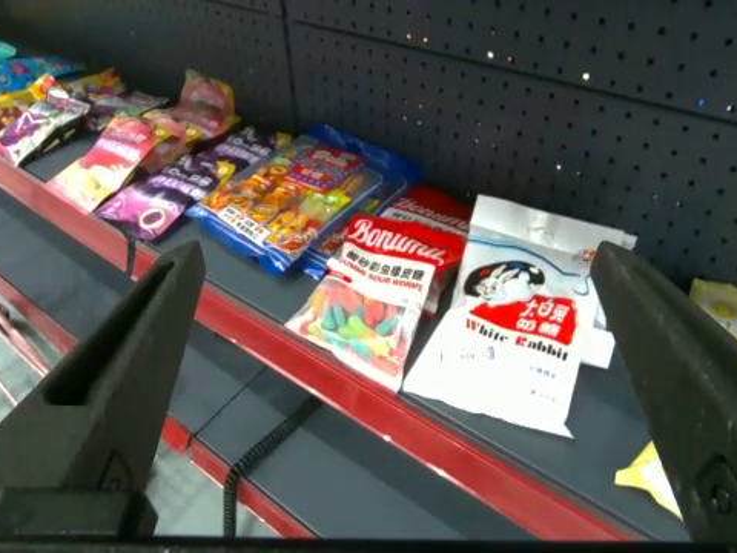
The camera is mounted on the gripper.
the candy bags @ (373, 292) z-depth:
48.6 cm
depth reading for the point at (392, 271):
49.2 cm
camera range to the point at (25, 229):
120.3 cm
the point at (72, 512) distance from viewpoint:
6.2 cm
dist the candy bags @ (373, 292) to the point at (120, 191):
39.0 cm
sensor-to-point at (120, 191) distance:
65.3 cm
measured distance the point at (232, 145) to the point at (166, 346):
66.0 cm
